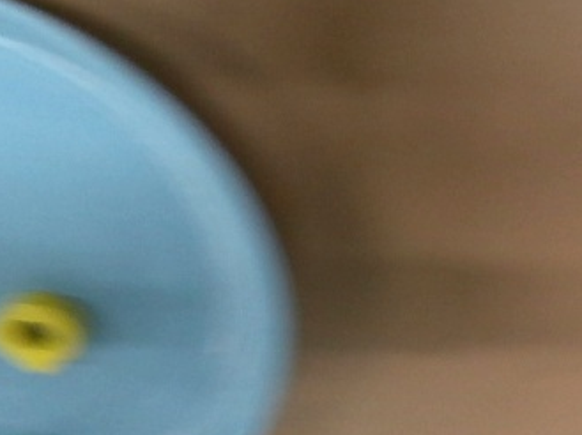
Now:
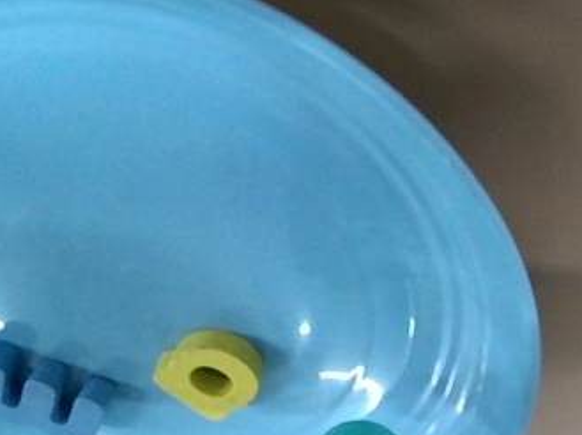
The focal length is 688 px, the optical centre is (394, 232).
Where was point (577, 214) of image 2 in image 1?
[310, 184]
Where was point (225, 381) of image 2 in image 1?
[49, 335]
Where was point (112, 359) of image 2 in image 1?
out of view
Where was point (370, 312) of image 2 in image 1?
[156, 270]
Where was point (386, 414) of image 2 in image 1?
[181, 364]
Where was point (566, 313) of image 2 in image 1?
[320, 271]
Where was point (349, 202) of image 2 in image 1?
[125, 175]
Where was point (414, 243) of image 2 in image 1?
[180, 207]
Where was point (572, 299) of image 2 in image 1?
[322, 258]
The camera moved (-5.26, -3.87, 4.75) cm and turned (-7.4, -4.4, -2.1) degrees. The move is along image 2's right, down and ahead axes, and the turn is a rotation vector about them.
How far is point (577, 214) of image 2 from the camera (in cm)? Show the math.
Match in image 1: (310, 184)
Lens distortion: small
Without the rotation = (310, 184) rotated by (7.4, 4.4, 2.1) degrees = (366, 92)
Shift in x = 366 − 577 = -211 px
Pixels from centre = 366 − 394 = -28 px
Depth = (focal length × move right − pixels from centre × move ahead) / shift = (688 × (-5.26) − (-28) × 4.75) / (-211) = (-3618.88 − (-133)) / (-211) = -3485.88 / (-211) = 16.5 cm
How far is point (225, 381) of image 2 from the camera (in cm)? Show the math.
Match in image 1: (49, 335)
Lens distortion: small
Without the rotation = (49, 335) rotated by (7.4, 4.4, 2.1) degrees = (114, 232)
Shift in y = 232 − 381 = -149 px
Pixels from centre = 232 − 232 = 0 px
Depth = (focal length × move down − pixels from centre × move ahead) / shift = (688 × (-3.87) − 0 × 4.75) / (-149) = (-2662.56 − 0) / (-149) = -2662.56 / (-149) = 17.9 cm
